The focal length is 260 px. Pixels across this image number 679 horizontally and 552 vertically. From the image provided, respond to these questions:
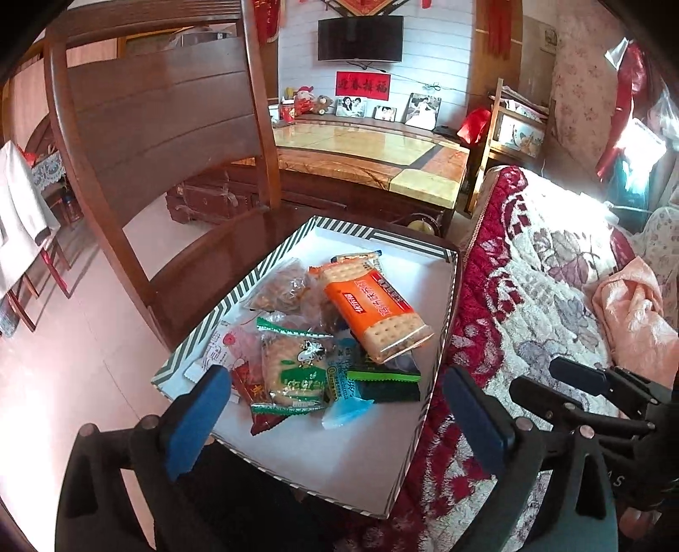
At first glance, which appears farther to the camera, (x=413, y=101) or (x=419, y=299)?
(x=413, y=101)

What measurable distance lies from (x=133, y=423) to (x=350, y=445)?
758 mm

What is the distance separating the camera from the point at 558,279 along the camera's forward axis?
1.309 ft

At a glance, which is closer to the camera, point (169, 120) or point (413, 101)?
point (169, 120)

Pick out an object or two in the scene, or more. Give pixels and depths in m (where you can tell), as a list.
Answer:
- orange cracker pack (374, 314): 0.213 m
- blue sachet (346, 414): 0.196 m
- green-and-white biscuit pack (293, 370): 0.181 m
- peach cloth (637, 314)
- striped-edged white box (441, 255): 0.340 m
- long marble-topped cabinet (365, 153): 0.760 m

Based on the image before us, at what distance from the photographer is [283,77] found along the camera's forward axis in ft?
6.000

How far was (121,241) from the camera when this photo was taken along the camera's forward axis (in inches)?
9.60

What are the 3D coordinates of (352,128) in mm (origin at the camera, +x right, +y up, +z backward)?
(89, 870, -1178)

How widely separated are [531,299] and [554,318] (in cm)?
5.2

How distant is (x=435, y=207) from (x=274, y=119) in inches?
48.53

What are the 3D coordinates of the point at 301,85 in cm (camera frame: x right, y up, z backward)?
(-32.3, 191.2, -182.9)

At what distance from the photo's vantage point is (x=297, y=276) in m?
0.288

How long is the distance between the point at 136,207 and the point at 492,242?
0.623 meters

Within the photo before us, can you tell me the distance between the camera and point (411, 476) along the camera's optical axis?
0.180 metres

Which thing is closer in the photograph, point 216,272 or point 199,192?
point 216,272

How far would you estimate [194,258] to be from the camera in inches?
14.74

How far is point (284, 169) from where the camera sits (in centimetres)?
69.9

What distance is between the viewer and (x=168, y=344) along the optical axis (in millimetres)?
263
